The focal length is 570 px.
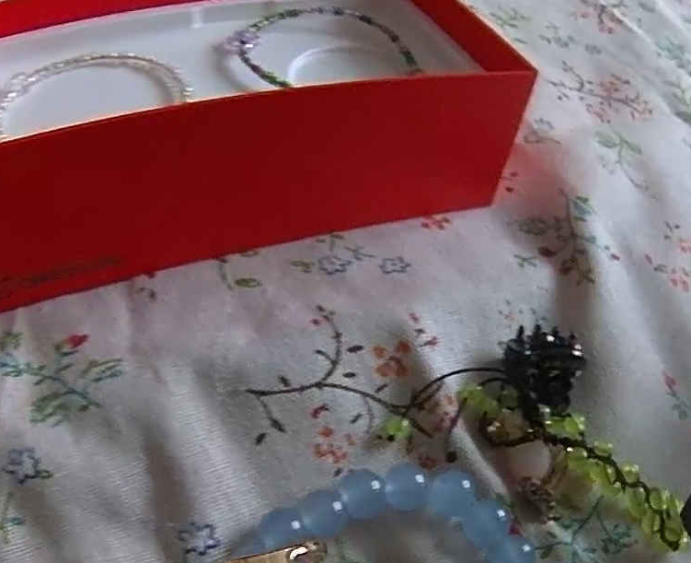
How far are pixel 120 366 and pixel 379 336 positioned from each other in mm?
70

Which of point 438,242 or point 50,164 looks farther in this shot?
point 438,242

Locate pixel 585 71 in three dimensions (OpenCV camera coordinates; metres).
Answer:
(0.122, -0.110, 0.319)

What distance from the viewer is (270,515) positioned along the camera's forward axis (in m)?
0.153

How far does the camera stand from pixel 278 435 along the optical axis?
0.165 metres

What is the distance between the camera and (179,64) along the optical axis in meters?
0.216

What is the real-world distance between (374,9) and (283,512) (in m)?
0.190

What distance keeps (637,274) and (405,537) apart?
0.129 meters

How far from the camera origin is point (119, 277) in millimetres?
195

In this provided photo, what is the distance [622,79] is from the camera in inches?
12.43

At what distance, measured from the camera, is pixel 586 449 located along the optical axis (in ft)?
0.559

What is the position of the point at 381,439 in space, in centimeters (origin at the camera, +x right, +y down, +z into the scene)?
(0.9, 4.0, 17.0)

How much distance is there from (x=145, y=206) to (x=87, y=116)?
1.61 inches

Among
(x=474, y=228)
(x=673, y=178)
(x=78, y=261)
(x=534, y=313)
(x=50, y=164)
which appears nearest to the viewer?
(x=50, y=164)

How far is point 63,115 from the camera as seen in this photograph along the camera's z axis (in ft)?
0.628

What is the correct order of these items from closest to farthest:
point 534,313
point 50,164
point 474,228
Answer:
point 50,164
point 534,313
point 474,228

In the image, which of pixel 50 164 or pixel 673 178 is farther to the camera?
pixel 673 178

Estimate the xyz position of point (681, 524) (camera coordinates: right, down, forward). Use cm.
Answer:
(9.1, 6.0, 15.5)

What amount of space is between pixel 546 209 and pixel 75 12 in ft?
0.596

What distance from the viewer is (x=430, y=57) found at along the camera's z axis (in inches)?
9.28

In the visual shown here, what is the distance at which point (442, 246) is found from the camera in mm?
220

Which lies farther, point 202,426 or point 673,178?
point 673,178

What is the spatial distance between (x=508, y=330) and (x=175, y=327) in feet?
0.323
